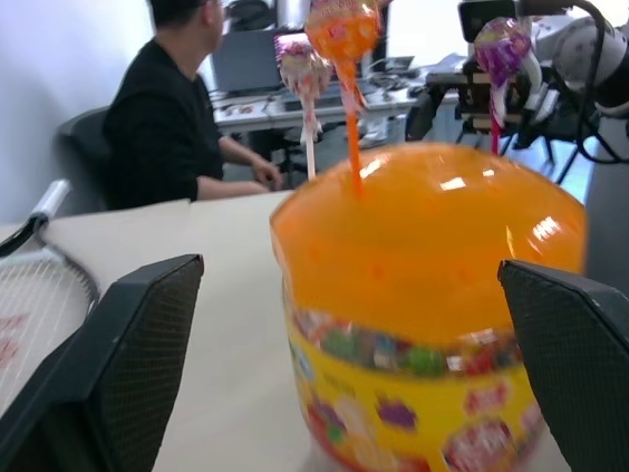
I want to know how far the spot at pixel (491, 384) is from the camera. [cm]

15.9 cm

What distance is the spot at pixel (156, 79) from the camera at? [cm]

95.9 cm

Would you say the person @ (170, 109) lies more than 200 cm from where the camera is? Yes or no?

no

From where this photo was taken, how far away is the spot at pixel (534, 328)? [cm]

8.5 cm

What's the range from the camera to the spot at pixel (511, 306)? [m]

0.097 m

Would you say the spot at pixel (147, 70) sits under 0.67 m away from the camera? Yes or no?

no

